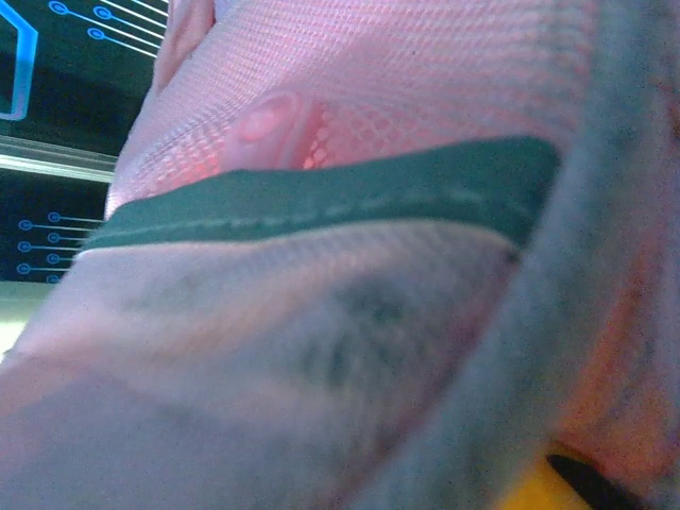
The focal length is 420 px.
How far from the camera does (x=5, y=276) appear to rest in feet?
2.111

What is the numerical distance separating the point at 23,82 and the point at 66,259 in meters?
0.279

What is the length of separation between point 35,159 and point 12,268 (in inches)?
7.31

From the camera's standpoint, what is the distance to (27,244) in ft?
2.190

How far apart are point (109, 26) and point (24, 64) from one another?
5.75 inches

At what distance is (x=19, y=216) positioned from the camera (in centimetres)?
67.1

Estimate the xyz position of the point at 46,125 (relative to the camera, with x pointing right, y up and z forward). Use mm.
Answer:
(-471, 213, 656)

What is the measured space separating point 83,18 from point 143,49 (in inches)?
2.66

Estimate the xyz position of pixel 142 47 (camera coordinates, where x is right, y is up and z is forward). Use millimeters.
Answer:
(-248, 264, 514)

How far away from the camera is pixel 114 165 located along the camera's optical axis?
0.759m

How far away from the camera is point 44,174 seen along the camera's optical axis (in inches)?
27.76

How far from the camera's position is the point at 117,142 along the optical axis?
72.4 cm

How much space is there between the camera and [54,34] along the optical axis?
485 mm

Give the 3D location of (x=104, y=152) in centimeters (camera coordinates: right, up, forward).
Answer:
(-43.1, 19.4, 74.9)

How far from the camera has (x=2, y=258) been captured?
64.6 cm

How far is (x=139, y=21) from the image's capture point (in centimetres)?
47.6
